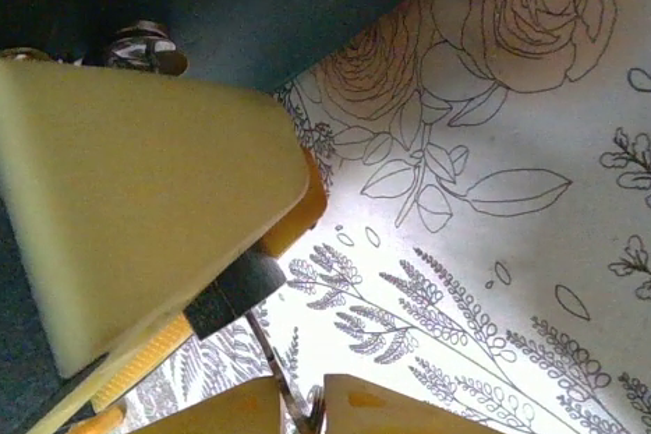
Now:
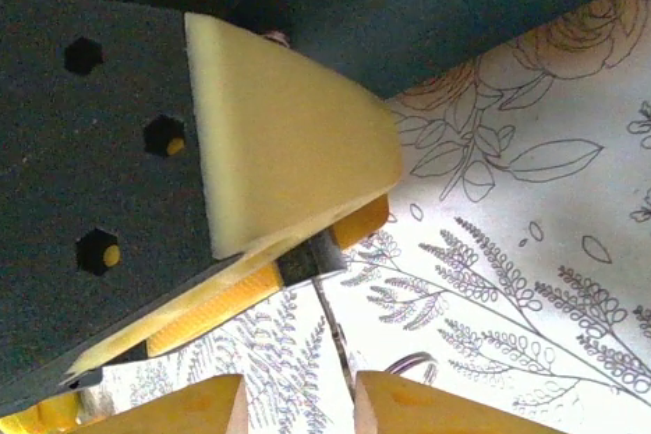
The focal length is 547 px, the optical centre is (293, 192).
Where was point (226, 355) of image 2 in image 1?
[212, 362]
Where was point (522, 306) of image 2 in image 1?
[494, 355]
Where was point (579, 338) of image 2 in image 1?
[559, 398]
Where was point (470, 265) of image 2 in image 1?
[435, 303]
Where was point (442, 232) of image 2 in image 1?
[402, 262]
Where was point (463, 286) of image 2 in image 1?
[430, 325]
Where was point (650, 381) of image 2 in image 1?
out of view
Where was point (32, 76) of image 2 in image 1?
out of view
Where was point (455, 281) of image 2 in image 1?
[421, 318]
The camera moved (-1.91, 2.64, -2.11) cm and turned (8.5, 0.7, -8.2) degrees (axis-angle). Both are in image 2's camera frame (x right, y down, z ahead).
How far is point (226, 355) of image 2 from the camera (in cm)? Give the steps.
In image 1: (212, 362)
Lens distortion: small
Without the rotation = (212, 362) rotated by (-8.5, -0.7, 8.2) degrees = (169, 441)
Parallax in y = 441 - 355 = 86 px
Pixels from centre = 441 - 192 = 249 px
Depth = (focal length * move down - pixels from centre * move ahead) / parallax = (547 * 2.64 - 249 * (-2.11)) / 86 = (1444.08 - (-525.39)) / 86 = 1969.47 / 86 = 22.9 cm
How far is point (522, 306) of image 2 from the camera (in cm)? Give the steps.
In image 1: (494, 355)
Lens distortion: small
Without the rotation = (494, 355) rotated by (-8.5, -0.7, 8.2) degrees = (466, 476)
Parallax in y = 476 - 306 = 170 px
Pixels from centre = 476 - 192 = 284 px
Depth = (focal length * move down - pixels from centre * move ahead) / parallax = (547 * 2.64 - 284 * (-2.11)) / 170 = (1444.08 - (-599.24)) / 170 = 2043.32 / 170 = 12.0 cm
